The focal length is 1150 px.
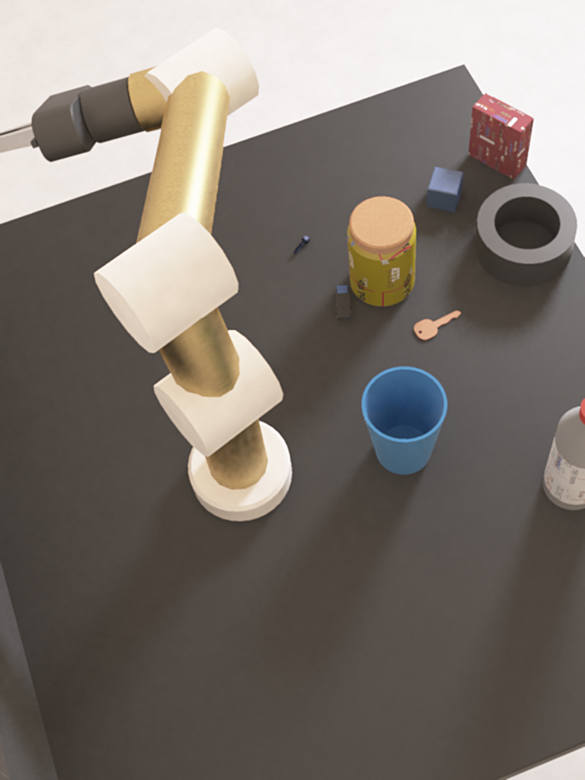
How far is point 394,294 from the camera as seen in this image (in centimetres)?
132.1

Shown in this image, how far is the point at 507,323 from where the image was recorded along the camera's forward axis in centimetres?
132.2

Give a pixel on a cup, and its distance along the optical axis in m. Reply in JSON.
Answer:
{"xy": [404, 417], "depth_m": 1.252}

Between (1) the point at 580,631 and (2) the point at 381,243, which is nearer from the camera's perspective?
(1) the point at 580,631

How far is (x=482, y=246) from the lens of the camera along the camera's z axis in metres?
1.330

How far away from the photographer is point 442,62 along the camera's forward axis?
2.549 metres

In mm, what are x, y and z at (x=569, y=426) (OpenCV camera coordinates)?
(266, 35, 1100)

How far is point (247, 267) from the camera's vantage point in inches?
54.59

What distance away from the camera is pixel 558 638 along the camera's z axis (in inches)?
45.08

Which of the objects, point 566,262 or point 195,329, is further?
point 566,262

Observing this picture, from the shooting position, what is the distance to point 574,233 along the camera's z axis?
131.5cm

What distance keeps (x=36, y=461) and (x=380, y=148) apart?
58.3 centimetres

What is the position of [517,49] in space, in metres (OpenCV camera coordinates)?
(0.501, -0.759, 2.550)

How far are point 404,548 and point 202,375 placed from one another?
1.056ft

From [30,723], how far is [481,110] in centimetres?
84.7

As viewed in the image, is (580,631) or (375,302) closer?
(580,631)

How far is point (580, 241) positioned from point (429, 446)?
1247mm

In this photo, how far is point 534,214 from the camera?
53.98 inches
